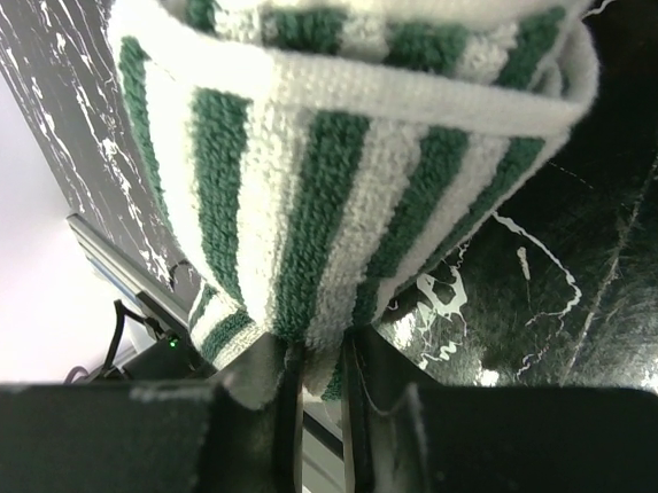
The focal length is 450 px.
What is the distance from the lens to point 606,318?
0.412 ft

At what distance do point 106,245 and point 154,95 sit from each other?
54.1 centimetres

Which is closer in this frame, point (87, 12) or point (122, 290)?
point (87, 12)

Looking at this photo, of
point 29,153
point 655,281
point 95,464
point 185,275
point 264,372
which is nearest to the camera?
point 95,464

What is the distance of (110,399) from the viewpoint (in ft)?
0.11

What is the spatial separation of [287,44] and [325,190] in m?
0.02

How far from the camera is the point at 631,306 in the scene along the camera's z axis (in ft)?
0.39

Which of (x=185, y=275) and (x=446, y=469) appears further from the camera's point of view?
(x=185, y=275)

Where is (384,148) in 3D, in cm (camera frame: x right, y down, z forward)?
(0.8, -1.4, 6.6)

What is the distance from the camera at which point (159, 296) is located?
48.1 centimetres

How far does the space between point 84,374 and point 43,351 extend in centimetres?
9.8

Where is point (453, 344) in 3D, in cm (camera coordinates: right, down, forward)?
(4.9, 3.9, 17.8)

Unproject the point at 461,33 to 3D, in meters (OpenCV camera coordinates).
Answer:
(0.018, -0.029, 0.061)

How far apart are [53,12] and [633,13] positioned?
337 mm

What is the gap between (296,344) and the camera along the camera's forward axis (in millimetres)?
100

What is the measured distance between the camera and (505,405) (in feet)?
0.11

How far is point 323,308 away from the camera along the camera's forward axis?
0.10 metres

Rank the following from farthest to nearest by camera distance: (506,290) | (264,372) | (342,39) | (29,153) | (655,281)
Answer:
1. (29,153)
2. (506,290)
3. (655,281)
4. (264,372)
5. (342,39)

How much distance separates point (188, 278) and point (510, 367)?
11.07 inches

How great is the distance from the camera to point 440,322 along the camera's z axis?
6.99 inches

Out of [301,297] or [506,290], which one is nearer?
[301,297]

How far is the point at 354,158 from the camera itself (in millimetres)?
68

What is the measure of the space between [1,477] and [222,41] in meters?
0.05
